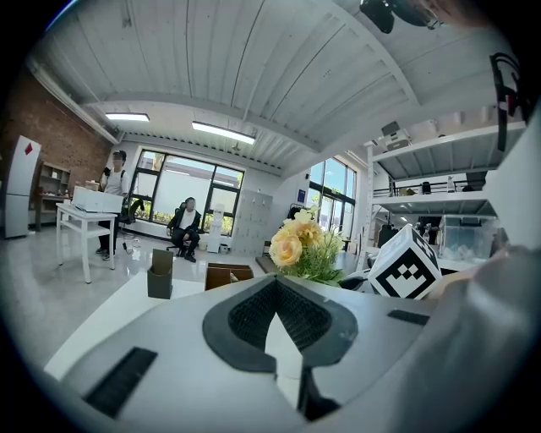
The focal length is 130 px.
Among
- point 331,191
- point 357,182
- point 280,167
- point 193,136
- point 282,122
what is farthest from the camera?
point 357,182

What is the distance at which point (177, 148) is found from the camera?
2898mm

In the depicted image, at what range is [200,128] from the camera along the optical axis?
5.942 feet

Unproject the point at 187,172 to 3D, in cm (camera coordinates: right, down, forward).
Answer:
(-261.2, -127.6, 335.6)

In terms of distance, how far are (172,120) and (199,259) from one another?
3181 millimetres

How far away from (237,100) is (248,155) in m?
1.932

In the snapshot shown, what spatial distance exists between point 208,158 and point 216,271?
12.626ft

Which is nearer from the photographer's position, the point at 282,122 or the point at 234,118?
the point at 234,118

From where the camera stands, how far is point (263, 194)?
353.0 centimetres

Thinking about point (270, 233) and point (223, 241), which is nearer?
point (223, 241)

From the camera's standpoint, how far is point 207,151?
10.523ft

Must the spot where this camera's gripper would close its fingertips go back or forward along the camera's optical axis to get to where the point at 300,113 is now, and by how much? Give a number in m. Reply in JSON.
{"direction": "forward", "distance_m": 1.621}

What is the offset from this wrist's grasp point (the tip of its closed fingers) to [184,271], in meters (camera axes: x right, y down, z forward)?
(-1.510, 0.909, 1.703)

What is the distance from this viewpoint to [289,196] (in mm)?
4367

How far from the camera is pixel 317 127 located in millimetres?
1960

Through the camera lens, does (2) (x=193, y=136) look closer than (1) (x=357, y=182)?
Yes

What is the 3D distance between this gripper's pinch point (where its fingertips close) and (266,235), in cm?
396.3

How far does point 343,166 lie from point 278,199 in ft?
13.553

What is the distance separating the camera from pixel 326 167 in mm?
5223

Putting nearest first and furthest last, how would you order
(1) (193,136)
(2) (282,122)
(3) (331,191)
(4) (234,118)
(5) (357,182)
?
(4) (234,118)
(2) (282,122)
(1) (193,136)
(3) (331,191)
(5) (357,182)

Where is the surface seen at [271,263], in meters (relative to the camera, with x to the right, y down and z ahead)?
(-0.027, 1.145, 2.871)

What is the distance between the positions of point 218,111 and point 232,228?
3.125 m

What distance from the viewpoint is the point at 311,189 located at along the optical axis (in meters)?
4.894

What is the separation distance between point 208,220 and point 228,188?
117.8cm

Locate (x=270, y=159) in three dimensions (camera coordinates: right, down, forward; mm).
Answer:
(-59, -1634, 3575)

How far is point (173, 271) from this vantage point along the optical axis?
5.506ft

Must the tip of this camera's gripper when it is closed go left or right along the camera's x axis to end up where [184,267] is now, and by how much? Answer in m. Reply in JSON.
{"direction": "left", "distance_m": 1.585}
